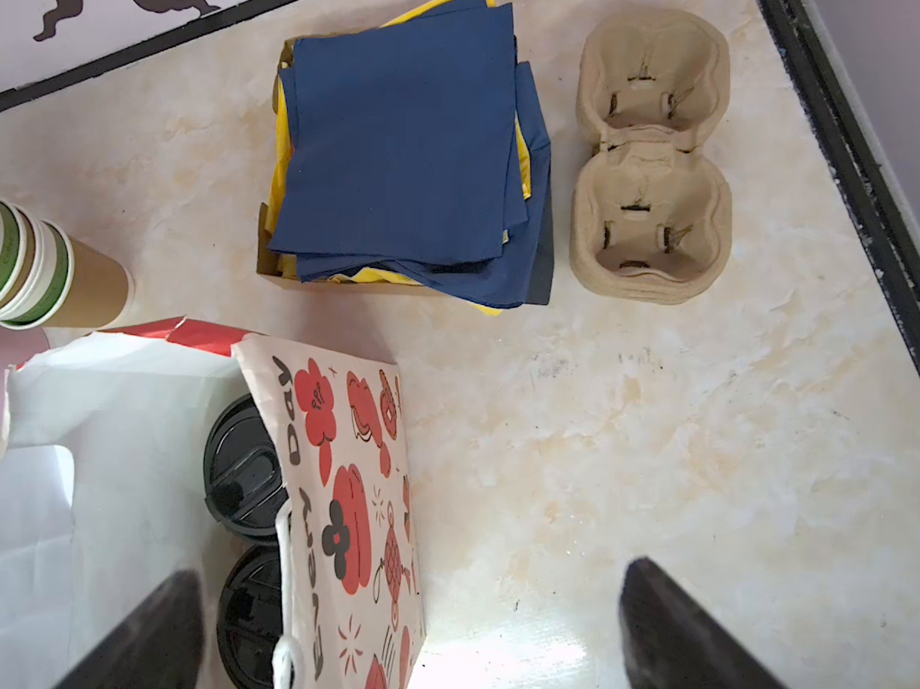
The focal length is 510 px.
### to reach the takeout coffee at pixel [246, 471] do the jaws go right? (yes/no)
no

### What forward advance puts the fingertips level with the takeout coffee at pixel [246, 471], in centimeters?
Close to 17.0 cm.

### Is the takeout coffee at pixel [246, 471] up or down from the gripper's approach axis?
It's down.

